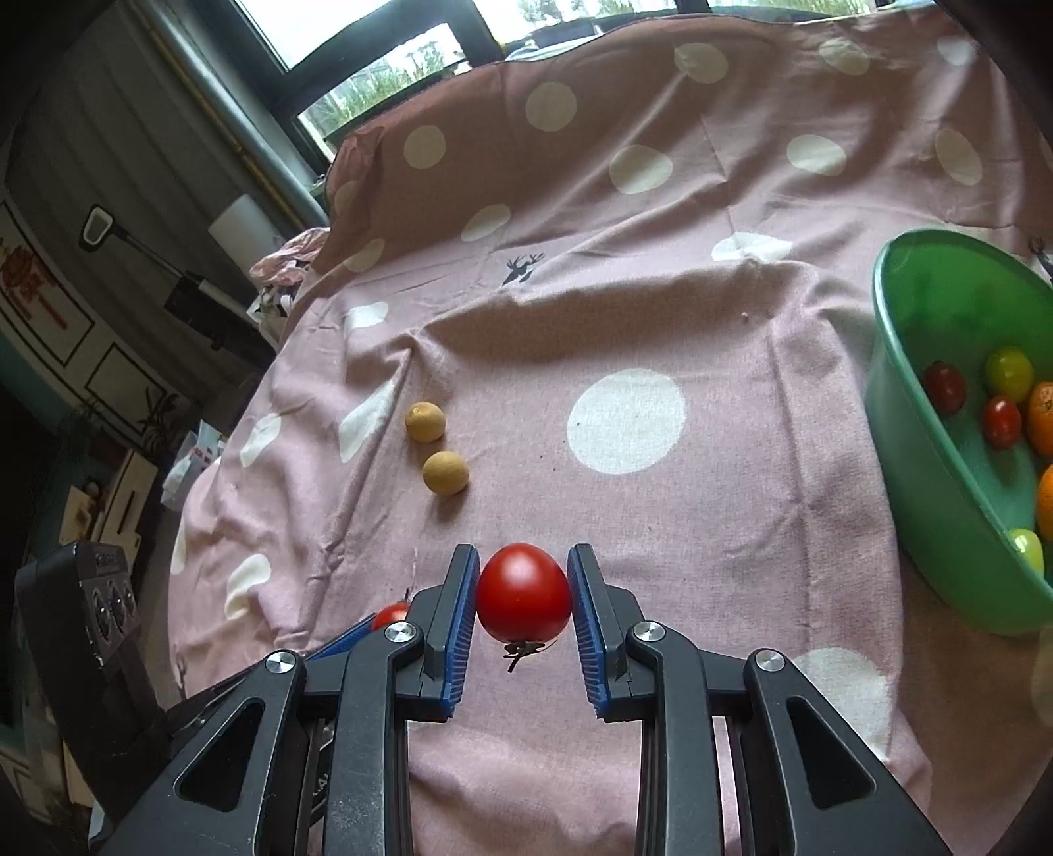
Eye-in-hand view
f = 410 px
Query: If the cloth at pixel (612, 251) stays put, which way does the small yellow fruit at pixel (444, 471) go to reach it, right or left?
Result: Right
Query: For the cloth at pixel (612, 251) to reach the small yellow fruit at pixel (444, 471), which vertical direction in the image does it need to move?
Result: Down
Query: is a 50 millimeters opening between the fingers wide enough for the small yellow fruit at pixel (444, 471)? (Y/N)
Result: Y
